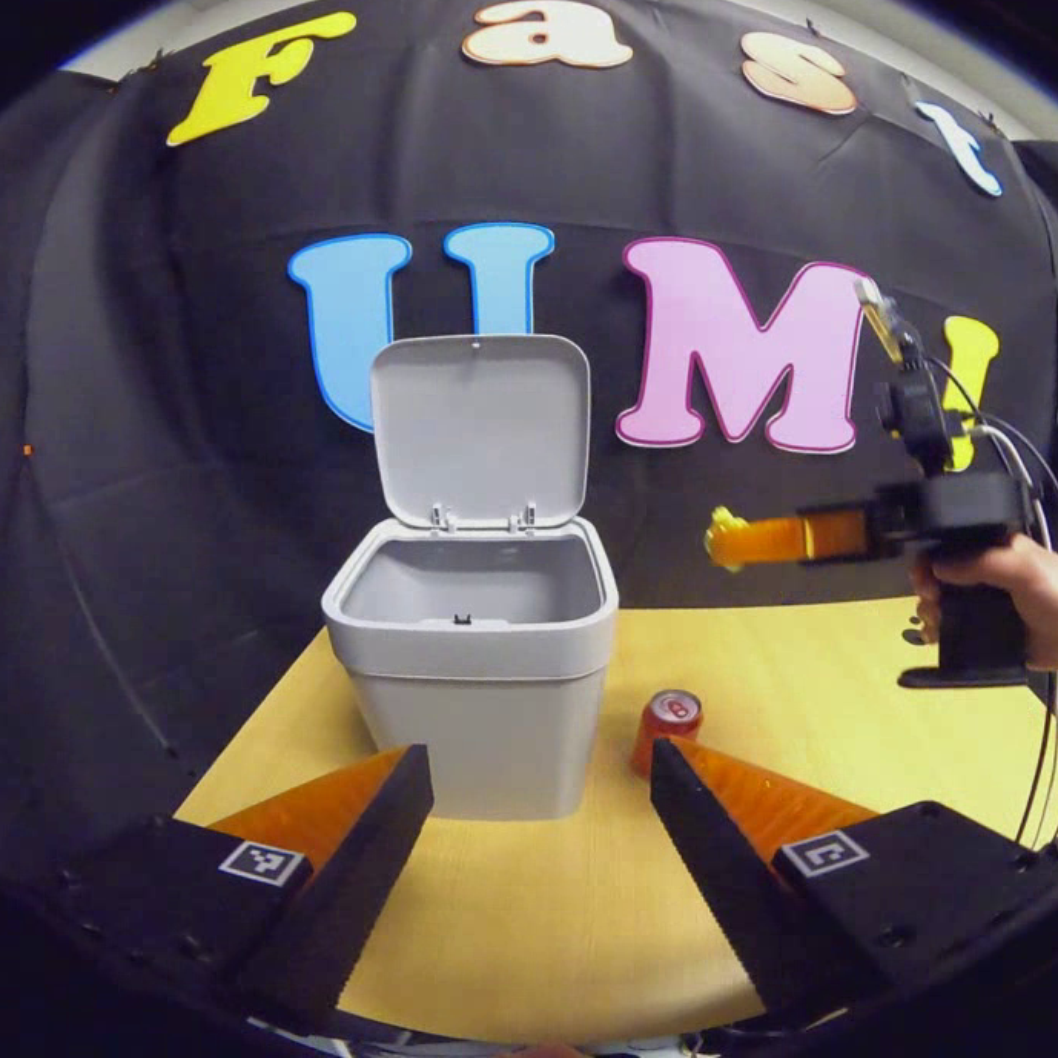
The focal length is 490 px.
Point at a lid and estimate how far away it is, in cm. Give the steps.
Position in the image: (478, 395)
Edge pixels: (373, 431), (588, 431)
Size in pixels = 588 - 373 = 215 px
True size ≈ 19.5 cm
Depth = focal length · true size / size in pixels = 490 · 19.5 / 215 = 44.4 cm
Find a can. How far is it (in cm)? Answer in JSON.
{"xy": [668, 717], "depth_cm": 43.0}
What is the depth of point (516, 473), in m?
0.452
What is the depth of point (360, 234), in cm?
47.8
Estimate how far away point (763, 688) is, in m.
0.589
